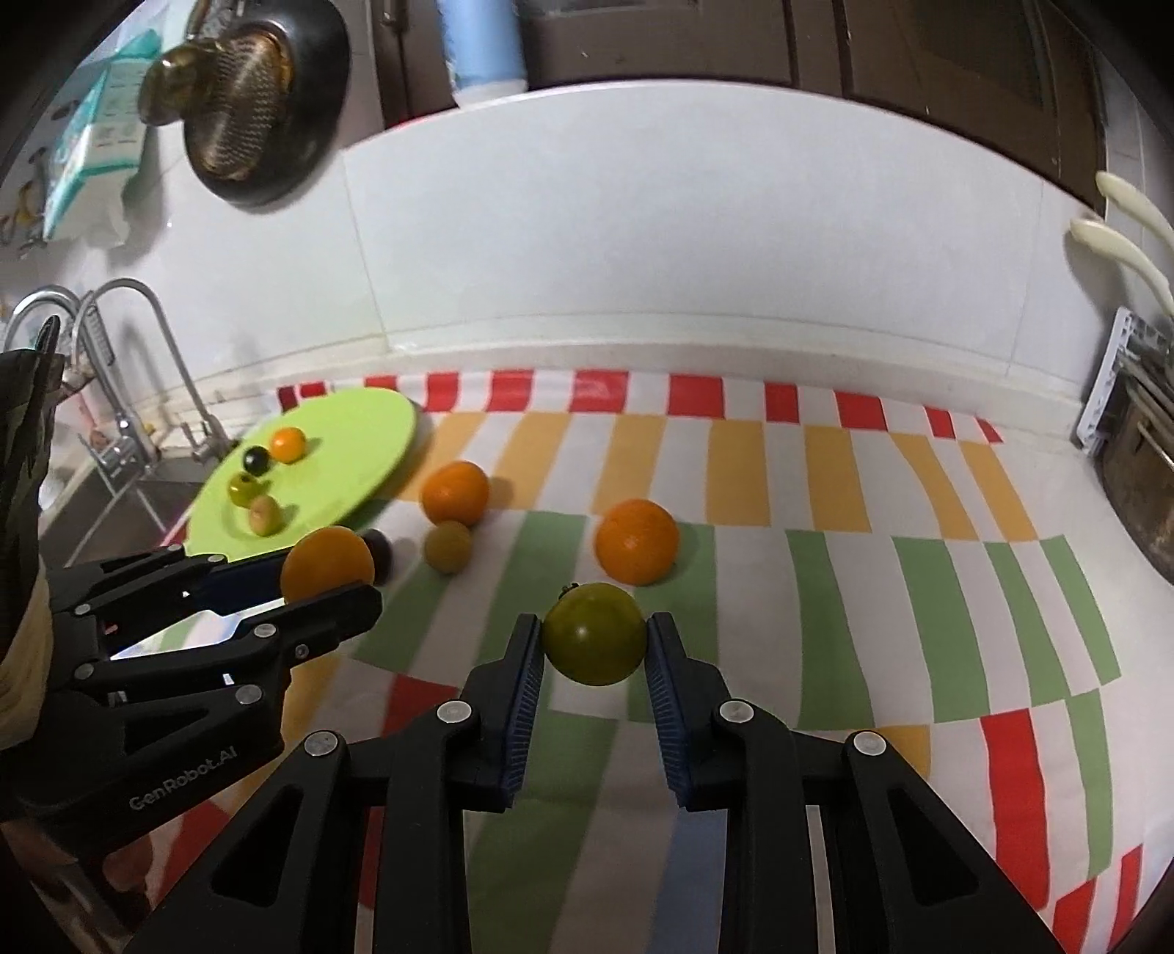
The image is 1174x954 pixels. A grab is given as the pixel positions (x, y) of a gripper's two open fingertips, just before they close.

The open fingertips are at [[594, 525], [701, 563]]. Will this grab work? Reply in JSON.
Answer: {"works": true}

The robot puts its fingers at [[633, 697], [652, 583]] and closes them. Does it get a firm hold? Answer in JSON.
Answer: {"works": false, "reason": "finger_hits_object"}

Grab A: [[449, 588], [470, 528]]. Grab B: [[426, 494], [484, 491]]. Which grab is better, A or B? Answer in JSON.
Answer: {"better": "A", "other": "misses"}

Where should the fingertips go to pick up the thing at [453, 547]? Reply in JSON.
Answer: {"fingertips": [[410, 575], [492, 536]]}

